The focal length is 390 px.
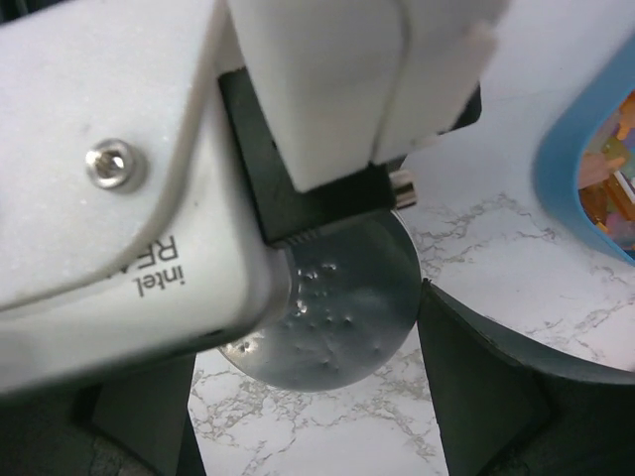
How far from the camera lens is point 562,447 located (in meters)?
0.062

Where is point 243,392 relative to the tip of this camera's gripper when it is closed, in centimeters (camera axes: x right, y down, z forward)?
(-4.8, 8.5, 11.7)

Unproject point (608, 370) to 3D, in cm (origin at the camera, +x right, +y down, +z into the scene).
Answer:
(5.1, 2.3, 6.7)

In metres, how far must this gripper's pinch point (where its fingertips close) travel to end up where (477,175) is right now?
0.139

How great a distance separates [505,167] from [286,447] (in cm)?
23.9

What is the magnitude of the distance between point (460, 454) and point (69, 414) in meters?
0.090

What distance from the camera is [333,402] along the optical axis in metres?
0.267

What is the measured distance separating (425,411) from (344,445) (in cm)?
6.3

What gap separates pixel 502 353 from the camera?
3.14 inches

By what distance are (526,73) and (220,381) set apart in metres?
0.268

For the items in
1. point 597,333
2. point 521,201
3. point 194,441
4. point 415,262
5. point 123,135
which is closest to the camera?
point 123,135

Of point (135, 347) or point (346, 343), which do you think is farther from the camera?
point (346, 343)

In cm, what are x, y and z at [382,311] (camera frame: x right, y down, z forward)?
(2.4, 2.7, 14.1)

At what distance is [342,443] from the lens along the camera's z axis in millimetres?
276

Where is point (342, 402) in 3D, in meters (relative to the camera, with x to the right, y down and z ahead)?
(0.019, 0.113, 0.267)

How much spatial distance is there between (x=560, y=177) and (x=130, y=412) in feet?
0.699

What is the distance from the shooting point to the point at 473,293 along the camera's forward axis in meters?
0.248

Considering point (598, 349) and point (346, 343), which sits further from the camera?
point (598, 349)

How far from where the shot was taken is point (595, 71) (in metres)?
0.215

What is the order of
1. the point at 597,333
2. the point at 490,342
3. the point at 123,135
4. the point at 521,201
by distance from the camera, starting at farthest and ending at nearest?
the point at 597,333 > the point at 521,201 > the point at 490,342 > the point at 123,135

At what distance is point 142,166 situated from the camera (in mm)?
40

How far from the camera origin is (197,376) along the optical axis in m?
0.263

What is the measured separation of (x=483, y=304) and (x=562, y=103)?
0.128 meters

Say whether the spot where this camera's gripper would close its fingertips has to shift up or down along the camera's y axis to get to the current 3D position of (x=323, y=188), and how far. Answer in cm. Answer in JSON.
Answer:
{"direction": "up", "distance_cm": 2.6}

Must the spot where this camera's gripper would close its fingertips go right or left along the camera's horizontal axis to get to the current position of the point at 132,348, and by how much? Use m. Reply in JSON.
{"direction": "left", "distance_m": 0.019}

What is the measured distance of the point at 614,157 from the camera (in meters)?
0.206

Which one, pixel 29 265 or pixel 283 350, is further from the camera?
pixel 283 350
